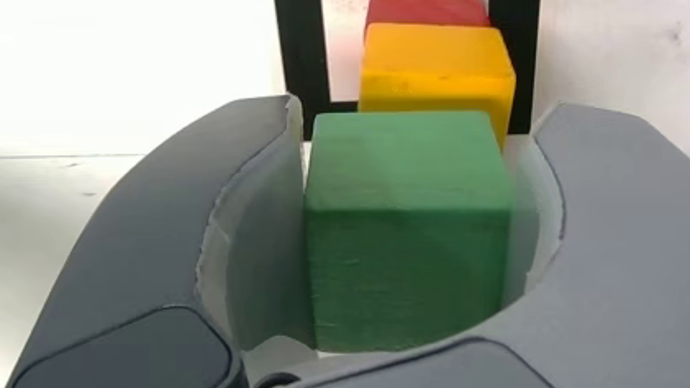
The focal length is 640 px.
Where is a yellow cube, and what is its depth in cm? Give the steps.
Location: (422, 66)
Edges: (365, 62), (513, 90)
Apparent span = sqrt((513 - 365)^2 + (90 - 62)^2) = 151 px
True span: about 4.0 cm
Depth = focal length * true span / apparent span = 640 * 4.0 / 151 = 17.0 cm
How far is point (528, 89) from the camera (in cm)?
24.7
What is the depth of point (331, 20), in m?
0.244
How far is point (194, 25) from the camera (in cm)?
25.2
